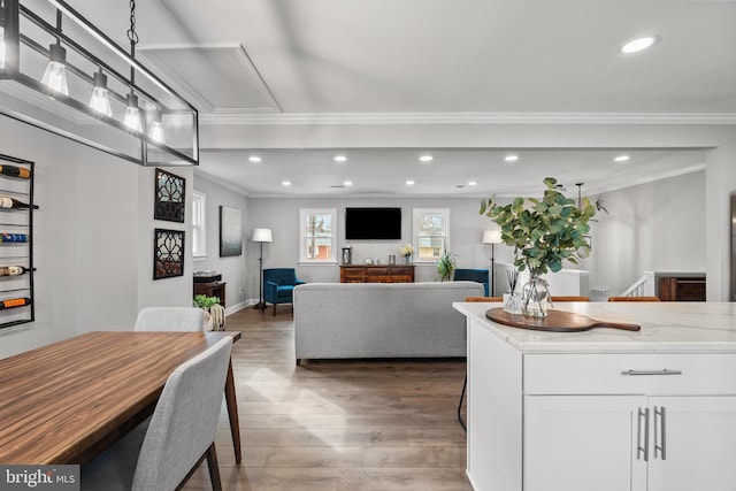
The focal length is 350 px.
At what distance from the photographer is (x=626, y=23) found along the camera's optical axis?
76.3 inches

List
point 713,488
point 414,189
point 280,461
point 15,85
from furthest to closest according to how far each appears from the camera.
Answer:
point 414,189 → point 15,85 → point 280,461 → point 713,488

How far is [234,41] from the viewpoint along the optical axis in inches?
82.4

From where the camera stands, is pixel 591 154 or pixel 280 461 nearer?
pixel 280 461

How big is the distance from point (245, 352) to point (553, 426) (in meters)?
3.62

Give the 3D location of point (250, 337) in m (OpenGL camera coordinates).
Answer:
(-1.62, -1.27, -4.81)

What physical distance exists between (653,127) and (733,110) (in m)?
0.62

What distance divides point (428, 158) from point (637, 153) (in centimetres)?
262

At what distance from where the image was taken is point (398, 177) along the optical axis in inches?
235

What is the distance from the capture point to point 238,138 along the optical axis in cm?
331

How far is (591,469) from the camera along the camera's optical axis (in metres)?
1.26

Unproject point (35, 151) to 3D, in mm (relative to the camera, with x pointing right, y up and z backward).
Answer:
(-2646, 750, -2779)

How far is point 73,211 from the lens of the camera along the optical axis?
10.2 feet

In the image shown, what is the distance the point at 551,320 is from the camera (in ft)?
4.96

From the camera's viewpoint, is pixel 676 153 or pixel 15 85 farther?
pixel 676 153

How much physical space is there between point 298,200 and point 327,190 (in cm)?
100

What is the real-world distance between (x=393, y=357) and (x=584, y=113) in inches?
118

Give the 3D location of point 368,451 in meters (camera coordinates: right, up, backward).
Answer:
(0.00, -1.27, -2.16)

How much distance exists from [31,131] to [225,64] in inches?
69.8

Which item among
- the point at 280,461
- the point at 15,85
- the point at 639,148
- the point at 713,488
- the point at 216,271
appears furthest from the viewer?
the point at 216,271

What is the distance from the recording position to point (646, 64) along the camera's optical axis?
238 centimetres

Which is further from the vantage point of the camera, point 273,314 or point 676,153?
point 273,314

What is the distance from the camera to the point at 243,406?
2750mm
